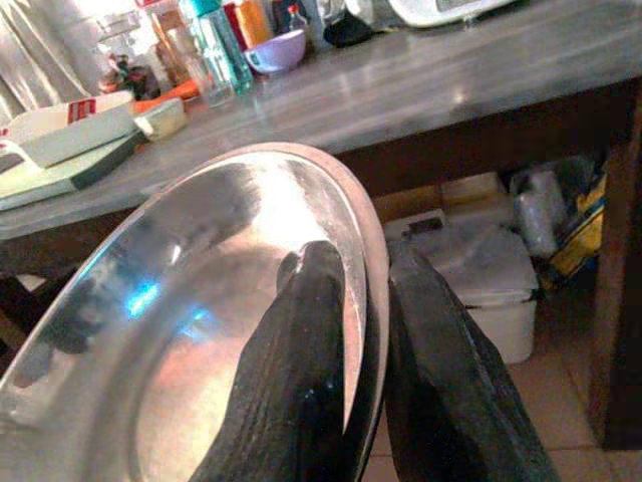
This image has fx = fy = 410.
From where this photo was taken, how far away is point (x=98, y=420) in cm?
16.5 cm.
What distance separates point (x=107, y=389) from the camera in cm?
17.2 cm.
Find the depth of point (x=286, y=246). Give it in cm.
15.9 cm.
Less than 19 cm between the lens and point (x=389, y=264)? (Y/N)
Y.
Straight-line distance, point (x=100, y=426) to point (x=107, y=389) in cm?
1.5 cm.
